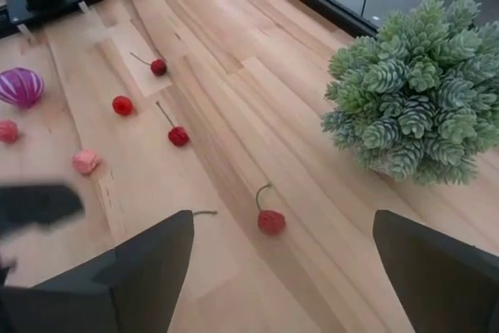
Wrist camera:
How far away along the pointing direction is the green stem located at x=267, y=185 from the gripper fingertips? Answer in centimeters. The green stem located at x=267, y=185 is 18.5 cm ahead.
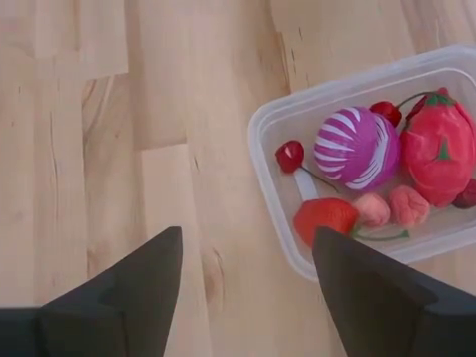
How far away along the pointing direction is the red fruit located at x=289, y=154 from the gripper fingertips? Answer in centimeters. The red fruit located at x=289, y=154 is 13.7 cm ahead.
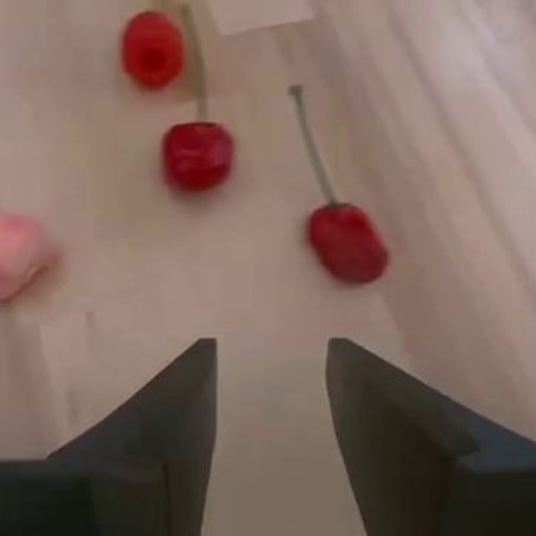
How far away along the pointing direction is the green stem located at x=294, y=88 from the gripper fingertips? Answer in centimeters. The green stem located at x=294, y=88 is 9.7 cm ahead.
